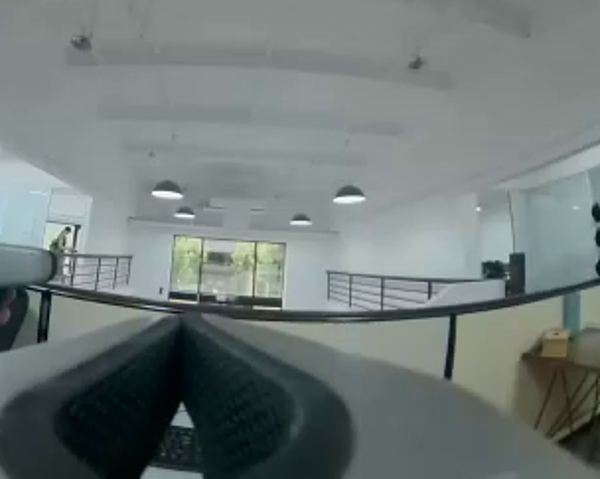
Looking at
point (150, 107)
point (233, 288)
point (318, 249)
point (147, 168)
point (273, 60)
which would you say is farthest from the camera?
point (318, 249)

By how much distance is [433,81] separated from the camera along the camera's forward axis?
13.381 feet

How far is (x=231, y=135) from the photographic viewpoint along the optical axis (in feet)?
16.552

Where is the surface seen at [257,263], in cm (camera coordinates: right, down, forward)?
(-101.4, 59.7, 747.8)

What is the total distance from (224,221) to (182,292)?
6.525 ft

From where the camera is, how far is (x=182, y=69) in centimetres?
325.7

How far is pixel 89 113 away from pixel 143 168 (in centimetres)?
225.2

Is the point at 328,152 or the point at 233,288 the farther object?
the point at 233,288

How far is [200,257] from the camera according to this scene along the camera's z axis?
6911mm

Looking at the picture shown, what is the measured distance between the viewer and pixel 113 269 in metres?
5.646

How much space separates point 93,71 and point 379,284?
255.41 inches

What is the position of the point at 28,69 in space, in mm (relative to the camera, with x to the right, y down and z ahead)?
(-2955, -1841, 1992)

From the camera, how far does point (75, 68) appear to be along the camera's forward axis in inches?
106.69

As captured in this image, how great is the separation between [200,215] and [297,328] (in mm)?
6266

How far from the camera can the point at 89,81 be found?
304.6 cm

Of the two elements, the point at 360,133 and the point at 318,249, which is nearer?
the point at 360,133

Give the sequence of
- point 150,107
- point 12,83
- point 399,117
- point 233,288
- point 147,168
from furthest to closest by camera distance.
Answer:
1. point 233,288
2. point 147,168
3. point 399,117
4. point 150,107
5. point 12,83

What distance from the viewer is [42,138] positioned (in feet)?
8.755

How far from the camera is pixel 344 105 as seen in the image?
458.8cm

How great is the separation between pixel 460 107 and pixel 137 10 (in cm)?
459.2

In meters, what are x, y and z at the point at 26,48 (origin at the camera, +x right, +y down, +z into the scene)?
(-2.875, -2.036, 1.827)

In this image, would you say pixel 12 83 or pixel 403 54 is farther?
pixel 403 54

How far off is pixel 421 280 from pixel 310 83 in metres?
3.609
